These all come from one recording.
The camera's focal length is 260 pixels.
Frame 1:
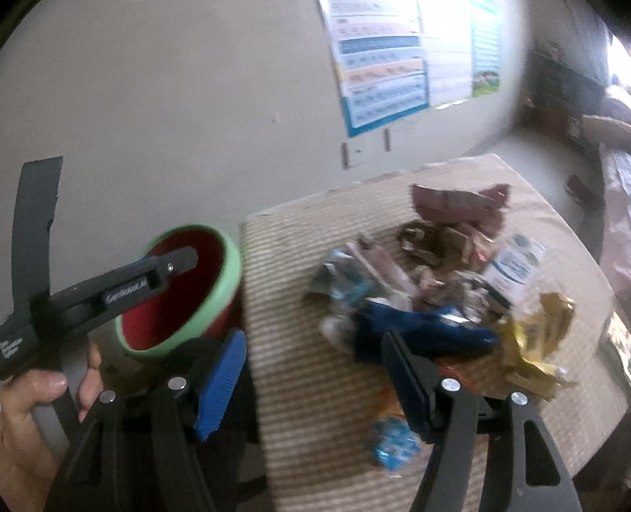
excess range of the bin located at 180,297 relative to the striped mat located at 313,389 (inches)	9.1
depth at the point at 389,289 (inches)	9.5
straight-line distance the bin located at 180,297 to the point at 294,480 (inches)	16.1
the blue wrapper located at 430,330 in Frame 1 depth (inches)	6.7
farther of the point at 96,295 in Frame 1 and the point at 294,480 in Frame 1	point at 294,480 in Frame 1
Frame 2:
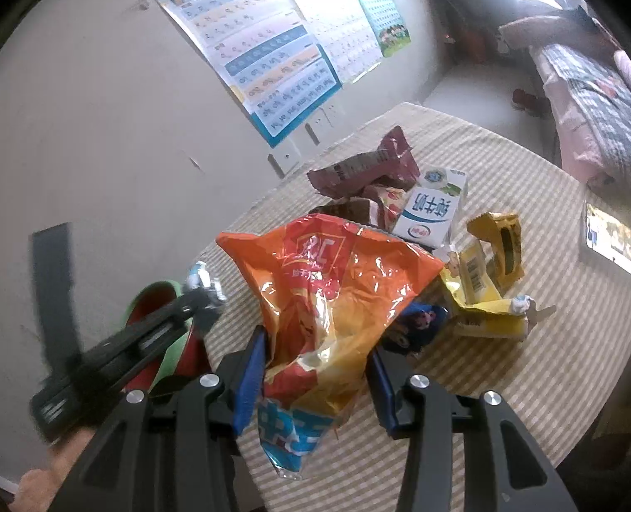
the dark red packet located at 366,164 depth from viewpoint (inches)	11.2
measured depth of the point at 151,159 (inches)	18.1
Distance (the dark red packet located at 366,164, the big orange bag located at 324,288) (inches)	8.8
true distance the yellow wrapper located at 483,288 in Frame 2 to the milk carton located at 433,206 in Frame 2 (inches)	3.8
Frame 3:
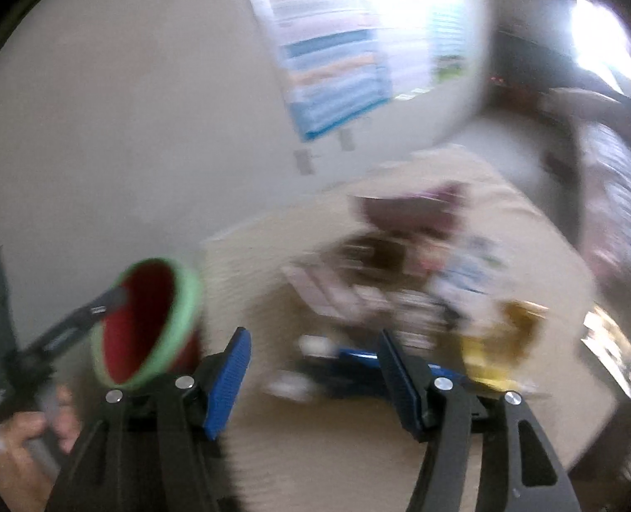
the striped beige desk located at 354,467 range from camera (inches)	7.1
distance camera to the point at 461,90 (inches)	41.9
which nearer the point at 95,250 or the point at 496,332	point at 496,332
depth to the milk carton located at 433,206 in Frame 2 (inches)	9.2
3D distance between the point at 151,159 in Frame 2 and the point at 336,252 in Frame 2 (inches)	21.8
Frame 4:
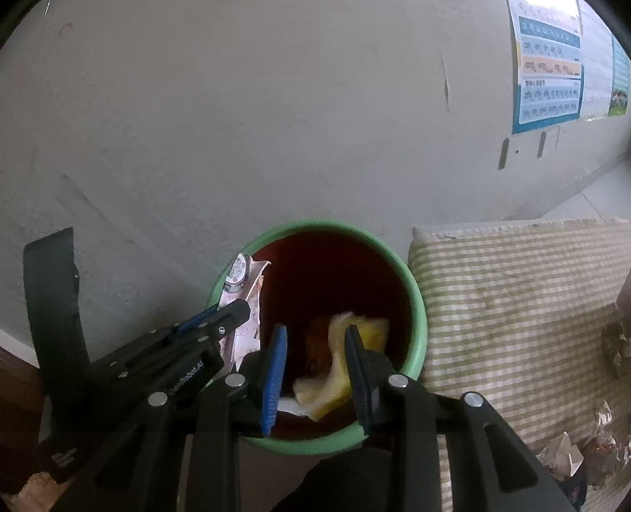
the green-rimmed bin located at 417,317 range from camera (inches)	7.5
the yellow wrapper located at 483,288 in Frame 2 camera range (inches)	7.1
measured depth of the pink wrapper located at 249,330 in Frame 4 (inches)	7.7
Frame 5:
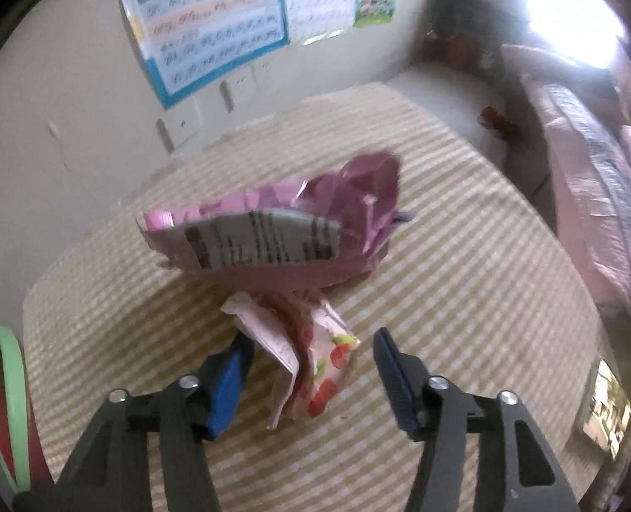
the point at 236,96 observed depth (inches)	20.0
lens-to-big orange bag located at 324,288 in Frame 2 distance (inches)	4.2
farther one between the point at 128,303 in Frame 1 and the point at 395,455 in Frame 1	point at 395,455 in Frame 1
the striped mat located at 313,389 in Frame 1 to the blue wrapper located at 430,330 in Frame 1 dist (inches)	5.1
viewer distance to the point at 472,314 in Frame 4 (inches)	7.9
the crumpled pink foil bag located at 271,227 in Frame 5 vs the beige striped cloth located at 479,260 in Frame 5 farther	beige striped cloth
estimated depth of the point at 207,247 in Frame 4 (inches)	17.7
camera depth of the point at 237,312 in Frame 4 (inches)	7.0
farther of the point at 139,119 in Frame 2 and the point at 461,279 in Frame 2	point at 139,119 in Frame 2
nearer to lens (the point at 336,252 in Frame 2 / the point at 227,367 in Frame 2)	point at 227,367 in Frame 2
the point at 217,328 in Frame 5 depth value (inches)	5.0
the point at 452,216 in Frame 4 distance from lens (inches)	21.7
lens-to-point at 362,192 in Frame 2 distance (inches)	12.1
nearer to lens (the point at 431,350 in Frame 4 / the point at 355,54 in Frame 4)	point at 431,350 in Frame 4
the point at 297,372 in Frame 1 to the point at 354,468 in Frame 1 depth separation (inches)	2.9
